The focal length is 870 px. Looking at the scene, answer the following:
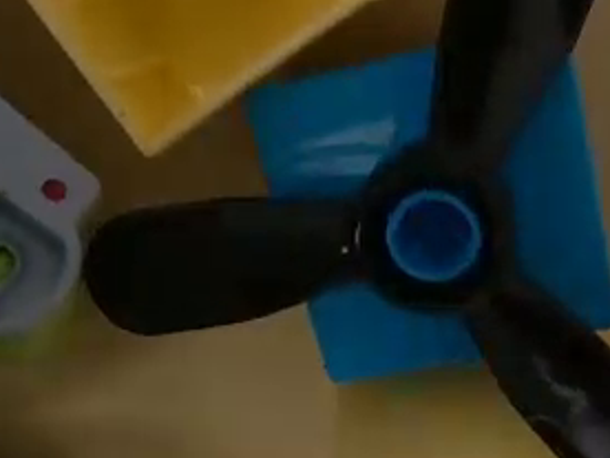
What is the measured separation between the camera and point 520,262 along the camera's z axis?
0.279 ft

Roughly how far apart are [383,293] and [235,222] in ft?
0.051

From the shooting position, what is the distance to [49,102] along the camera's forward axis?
0.114 meters

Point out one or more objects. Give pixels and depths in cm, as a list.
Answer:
- black propeller (379, 235): 8.4 cm
- three-bladed plastic propeller (518, 16): 7.8 cm

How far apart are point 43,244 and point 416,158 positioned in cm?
3.7

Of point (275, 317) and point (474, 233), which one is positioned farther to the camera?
point (275, 317)

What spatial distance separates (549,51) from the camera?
0.079 m

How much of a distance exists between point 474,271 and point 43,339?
0.048 m

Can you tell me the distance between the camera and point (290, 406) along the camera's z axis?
0.388 feet

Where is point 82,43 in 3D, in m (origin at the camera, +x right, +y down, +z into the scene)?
(-0.021, -0.018, 0.090)

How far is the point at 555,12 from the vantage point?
77mm

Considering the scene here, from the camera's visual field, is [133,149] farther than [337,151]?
Yes

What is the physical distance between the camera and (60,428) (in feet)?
0.415

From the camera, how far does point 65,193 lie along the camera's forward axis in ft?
0.294

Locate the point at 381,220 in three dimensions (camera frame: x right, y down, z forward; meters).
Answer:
(0.007, -0.001, 0.083)

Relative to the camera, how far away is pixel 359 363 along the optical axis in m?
0.096
